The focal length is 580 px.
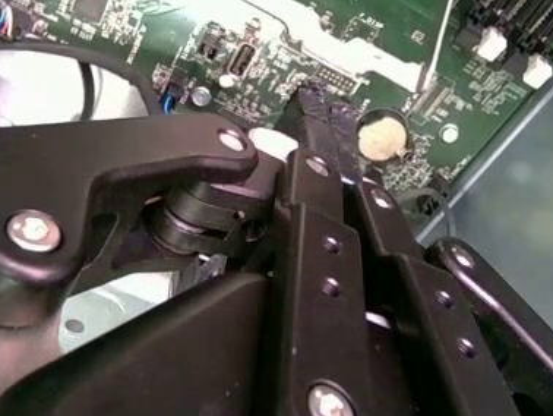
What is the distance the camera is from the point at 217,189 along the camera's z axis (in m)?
0.108

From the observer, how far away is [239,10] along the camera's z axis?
208 millimetres

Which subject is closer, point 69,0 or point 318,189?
point 318,189

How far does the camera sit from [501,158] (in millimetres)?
229

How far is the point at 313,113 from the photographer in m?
0.152

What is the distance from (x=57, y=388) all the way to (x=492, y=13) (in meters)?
0.190

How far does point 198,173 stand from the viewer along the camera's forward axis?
104 mm

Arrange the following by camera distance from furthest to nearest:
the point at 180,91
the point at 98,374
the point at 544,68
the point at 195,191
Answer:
the point at 180,91 → the point at 544,68 → the point at 195,191 → the point at 98,374

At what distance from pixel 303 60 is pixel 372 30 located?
2.8 centimetres

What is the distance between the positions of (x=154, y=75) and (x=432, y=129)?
0.113 m

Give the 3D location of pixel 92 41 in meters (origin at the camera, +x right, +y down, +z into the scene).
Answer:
(-0.070, -0.064, 0.217)

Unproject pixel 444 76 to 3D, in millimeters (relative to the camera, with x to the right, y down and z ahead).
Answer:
(64, -50, 221)

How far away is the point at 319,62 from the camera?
219 mm

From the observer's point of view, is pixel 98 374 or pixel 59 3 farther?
pixel 59 3

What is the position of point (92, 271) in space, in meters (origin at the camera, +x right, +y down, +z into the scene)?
(-0.030, 0.010, 0.096)

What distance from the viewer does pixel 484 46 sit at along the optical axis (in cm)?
19.4

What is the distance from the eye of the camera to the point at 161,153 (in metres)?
0.099

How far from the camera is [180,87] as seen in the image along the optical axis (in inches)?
8.91

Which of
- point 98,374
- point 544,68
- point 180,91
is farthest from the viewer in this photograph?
point 180,91

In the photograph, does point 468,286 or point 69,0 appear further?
point 69,0

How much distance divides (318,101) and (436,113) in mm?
88

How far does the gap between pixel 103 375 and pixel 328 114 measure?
109mm

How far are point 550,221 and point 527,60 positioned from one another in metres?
0.057
